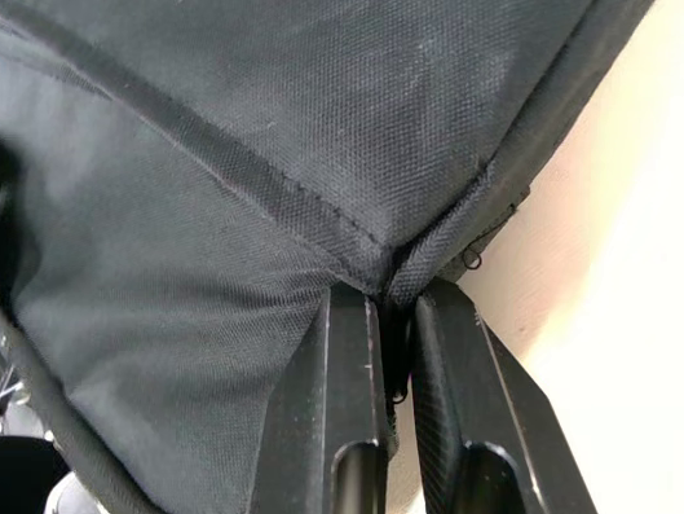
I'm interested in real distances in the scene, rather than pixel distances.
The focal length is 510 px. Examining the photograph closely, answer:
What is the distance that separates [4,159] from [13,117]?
0.02 meters

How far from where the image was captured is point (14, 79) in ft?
0.69

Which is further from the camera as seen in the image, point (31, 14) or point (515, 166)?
point (31, 14)

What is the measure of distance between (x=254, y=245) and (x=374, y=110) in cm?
3.9

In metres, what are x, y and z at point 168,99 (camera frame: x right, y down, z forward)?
(-0.045, -0.041, 0.130)

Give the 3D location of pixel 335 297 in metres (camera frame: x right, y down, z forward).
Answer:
(-0.001, 0.006, 0.082)

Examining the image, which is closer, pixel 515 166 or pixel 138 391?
pixel 515 166

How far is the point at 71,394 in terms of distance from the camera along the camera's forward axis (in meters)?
0.15

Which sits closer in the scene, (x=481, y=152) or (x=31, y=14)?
(x=481, y=152)

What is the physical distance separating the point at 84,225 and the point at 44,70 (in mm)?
78

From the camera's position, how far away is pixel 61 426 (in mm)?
151

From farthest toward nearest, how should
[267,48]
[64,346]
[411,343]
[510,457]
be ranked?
1. [64,346]
2. [267,48]
3. [411,343]
4. [510,457]

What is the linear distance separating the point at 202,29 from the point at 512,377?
115 millimetres

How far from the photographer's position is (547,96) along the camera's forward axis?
9.3 centimetres

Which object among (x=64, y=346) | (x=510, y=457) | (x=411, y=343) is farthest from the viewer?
(x=64, y=346)

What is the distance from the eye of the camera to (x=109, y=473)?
0.13 metres

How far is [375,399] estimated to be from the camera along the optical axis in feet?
0.21

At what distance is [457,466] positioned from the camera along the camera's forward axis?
6.1cm

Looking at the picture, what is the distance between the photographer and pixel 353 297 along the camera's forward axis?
0.08 metres

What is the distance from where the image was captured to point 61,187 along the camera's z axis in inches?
6.90

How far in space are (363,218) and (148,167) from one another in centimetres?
8.3

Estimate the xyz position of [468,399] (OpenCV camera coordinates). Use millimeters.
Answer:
(16, 18, 64)
